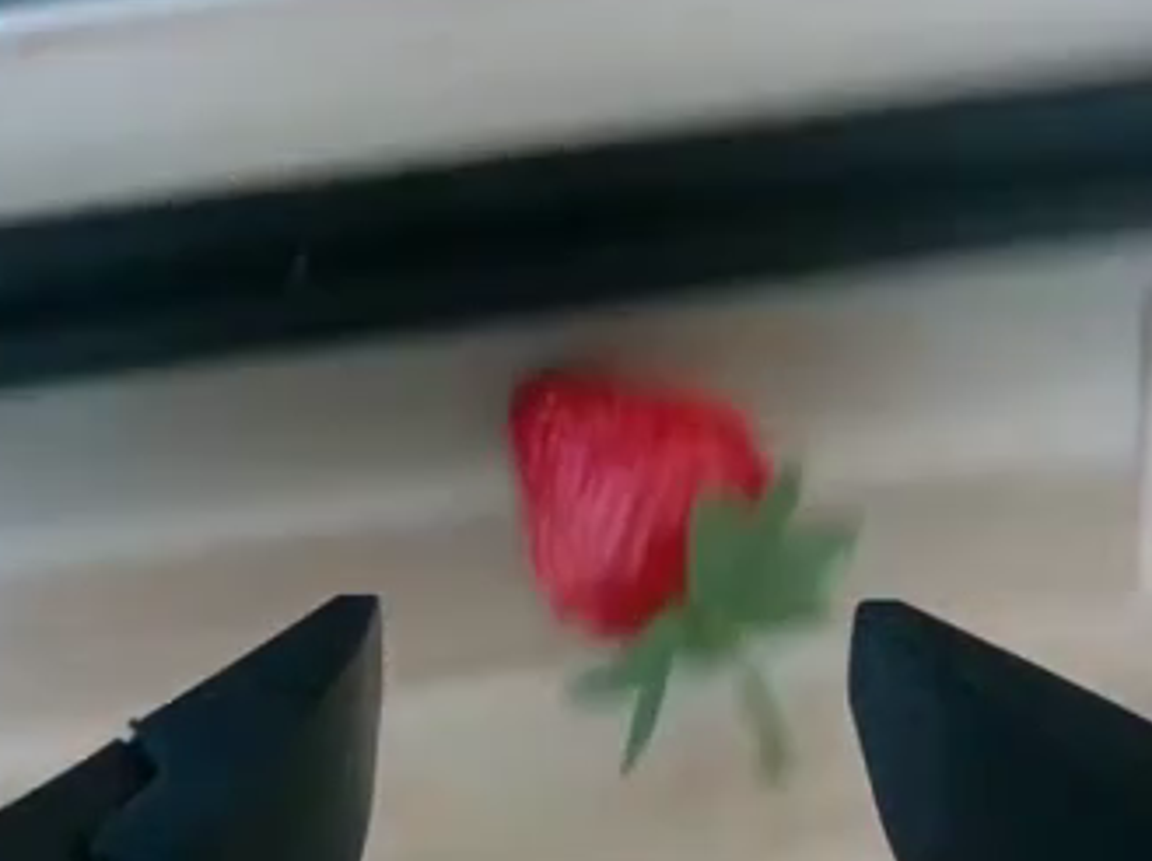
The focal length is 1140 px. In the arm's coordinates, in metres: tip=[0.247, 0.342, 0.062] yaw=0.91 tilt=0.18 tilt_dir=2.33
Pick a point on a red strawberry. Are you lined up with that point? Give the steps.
Red strawberry: pixel (674, 561)
Spot straight below the gripper: (576, 506)
Error right in the image: about 0.016 m
Error up in the image: about -0.009 m
Image right, in the arm's axes = (cos(yaw), sin(yaw)) = (cos(0.91), sin(0.91)) = (0.614, 0.790)
Image up, in the arm's axes = (-sin(yaw), cos(yaw)) = (-0.790, 0.614)
Move = error right * image right + error up * image up = 0.016 * (0.614, 0.790) + (-0.009) * (-0.790, 0.614) = (0.017, 0.007) m
Target = tip + move = (0.247, 0.342) + (0.017, 0.007) = (0.264, 0.349) m
Distance to move = sqrt(0.017^2 + 0.007^2) = 0.018 m
Lined up (within 0.02 m)? 0.018 < 0.02, so yes
